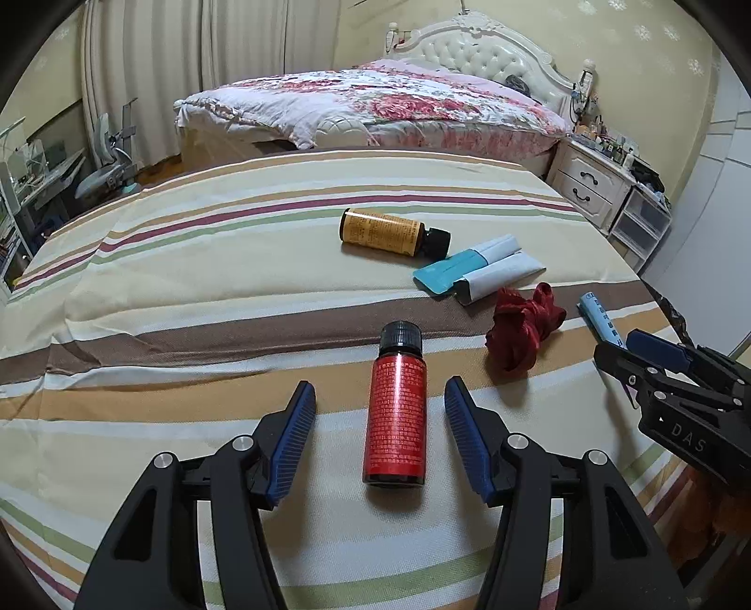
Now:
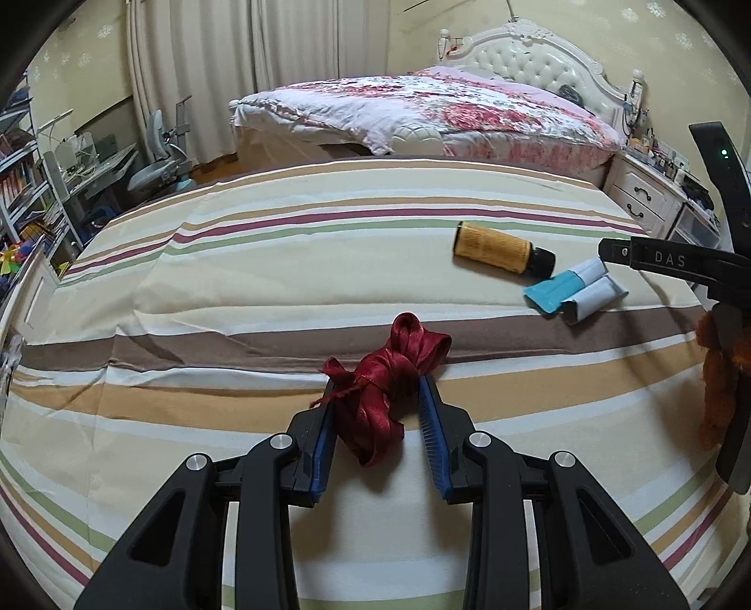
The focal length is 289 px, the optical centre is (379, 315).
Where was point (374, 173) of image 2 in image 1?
[284, 168]
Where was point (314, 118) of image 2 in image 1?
[247, 116]
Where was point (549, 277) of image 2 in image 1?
[445, 257]
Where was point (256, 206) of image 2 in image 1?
[172, 210]
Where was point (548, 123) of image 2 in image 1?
[487, 110]
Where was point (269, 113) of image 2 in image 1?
[209, 113]
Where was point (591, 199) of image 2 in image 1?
[515, 179]
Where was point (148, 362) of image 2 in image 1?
[75, 366]
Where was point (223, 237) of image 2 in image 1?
[142, 243]
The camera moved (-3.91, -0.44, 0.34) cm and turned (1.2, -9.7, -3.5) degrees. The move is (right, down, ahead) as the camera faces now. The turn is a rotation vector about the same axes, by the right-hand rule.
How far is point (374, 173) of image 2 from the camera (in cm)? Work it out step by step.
Same point in image 1: (284, 168)
Lens distortion: too large to triangulate
Estimated depth: about 28.1 cm
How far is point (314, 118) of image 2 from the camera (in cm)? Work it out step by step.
Same point in image 1: (247, 116)
Lens distortion: too large to triangulate
Estimated depth: about 58.3 cm
